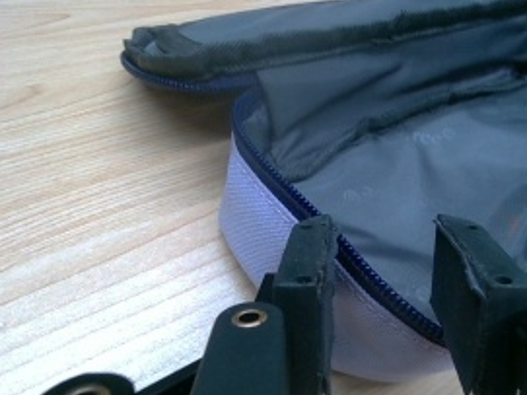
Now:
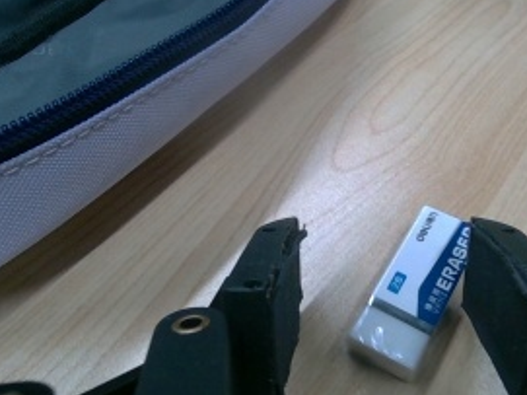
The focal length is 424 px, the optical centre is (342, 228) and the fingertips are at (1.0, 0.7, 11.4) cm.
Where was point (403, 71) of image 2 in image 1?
out of view
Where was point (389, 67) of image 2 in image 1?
out of view
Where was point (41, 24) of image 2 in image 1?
[407, 112]
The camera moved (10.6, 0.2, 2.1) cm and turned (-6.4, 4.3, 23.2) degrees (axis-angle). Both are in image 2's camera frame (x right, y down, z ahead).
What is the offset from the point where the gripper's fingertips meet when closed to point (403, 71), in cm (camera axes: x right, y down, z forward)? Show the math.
In image 1: out of view, so can't triangulate
Estimated depth ≈ 16.7 cm
Right of the camera = (x - centre x) * depth / focal length = (403 - 342) * 16.7 / 424 = 2.4 cm
Down from the camera = (y - centre y) * depth / focal length = (71 - 228) * 16.7 / 424 = -6.2 cm
From the fingertips = (right, down, depth) - fingertips = (2.4, -6.2, 16.7) - (1.0, 0.7, 11.4) = (1.4, -6.9, 5.3) cm
Between the fingers? no
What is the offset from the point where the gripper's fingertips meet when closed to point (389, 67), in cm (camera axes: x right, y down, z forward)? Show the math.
In image 1: out of view, so can't triangulate
Estimated depth ≈ 16.8 cm
Right of the camera = (x - centre x) * depth / focal length = (389 - 342) * 16.8 / 424 = 1.9 cm
Down from the camera = (y - centre y) * depth / focal length = (67 - 228) * 16.8 / 424 = -6.4 cm
From the fingertips = (right, down, depth) - fingertips = (1.9, -6.4, 16.8) - (1.0, 0.7, 11.4) = (0.9, -7.1, 5.4) cm
Between the fingers? no
